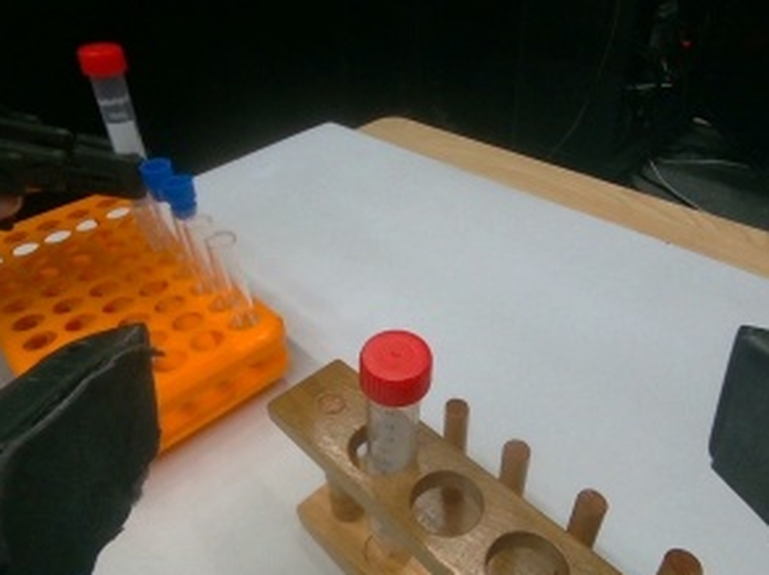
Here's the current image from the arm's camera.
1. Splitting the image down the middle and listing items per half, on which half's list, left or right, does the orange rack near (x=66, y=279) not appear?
Right
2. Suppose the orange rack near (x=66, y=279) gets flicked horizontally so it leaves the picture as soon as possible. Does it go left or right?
Left
